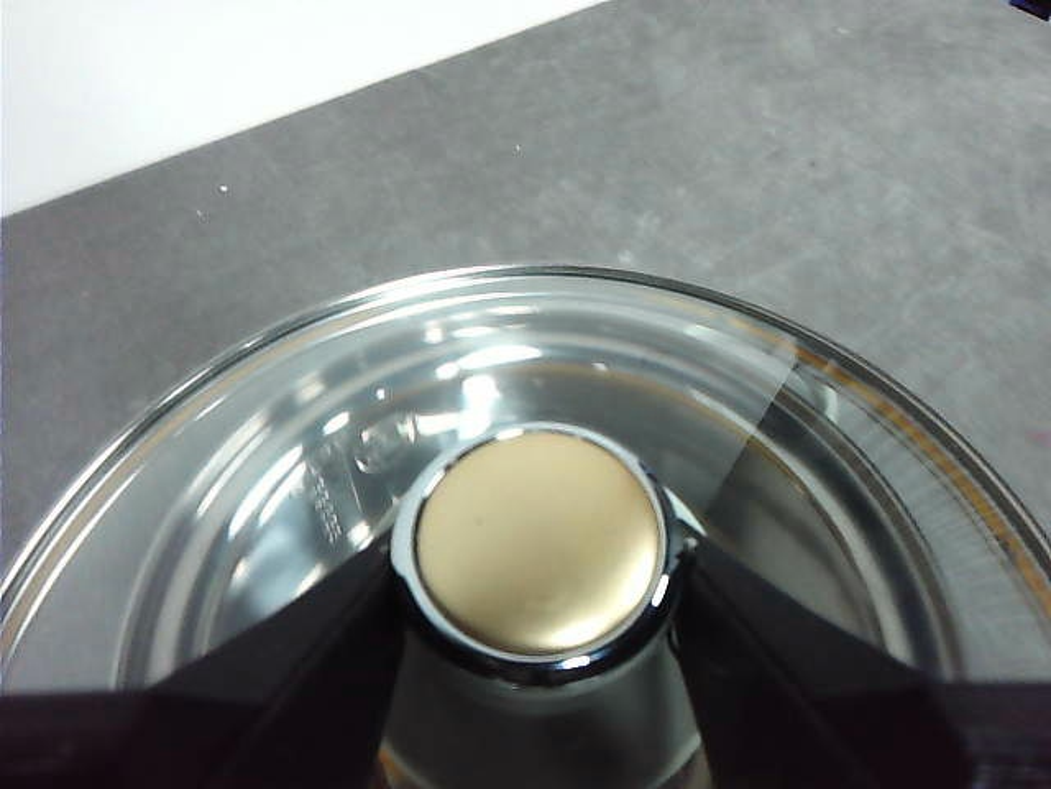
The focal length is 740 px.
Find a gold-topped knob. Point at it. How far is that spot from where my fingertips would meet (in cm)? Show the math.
Where the fingertips would meet: pixel (537, 546), depth ≈ 13.3 cm
Gold-topped knob: pixel (537, 549), depth ≈ 10.3 cm
Forward = object depth - fingertip depth = 10.3 - 13.3 = -3.0 cm
Right of the fingertips ≈ 0.0 cm
Down from the fingertips ≈ -0.6 cm
Total distance = sqrt(forward^2 + right^2 + down^2) = sqrt((-3.0)^2 + 0.0^2 + (-0.6)^2) = 3.1 cm
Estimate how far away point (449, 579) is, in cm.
10.1
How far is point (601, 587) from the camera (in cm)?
9.9
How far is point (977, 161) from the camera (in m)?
0.59
